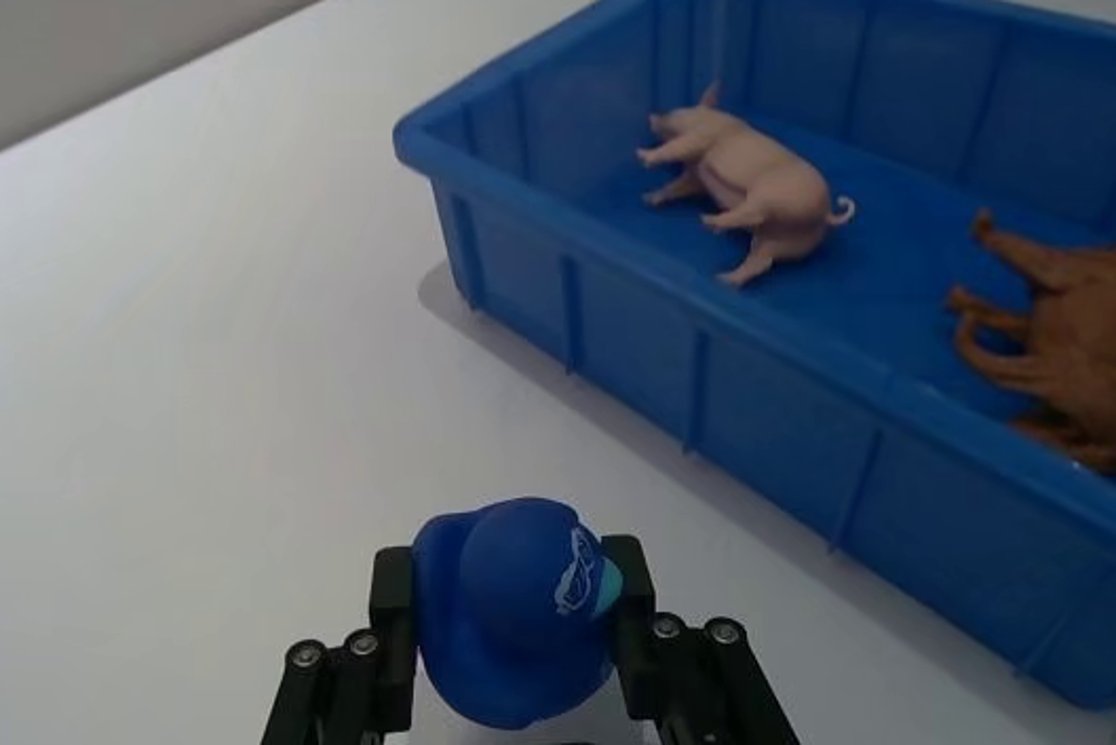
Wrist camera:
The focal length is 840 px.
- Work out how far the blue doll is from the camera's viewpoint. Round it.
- 15 cm.
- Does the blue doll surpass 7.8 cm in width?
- No.
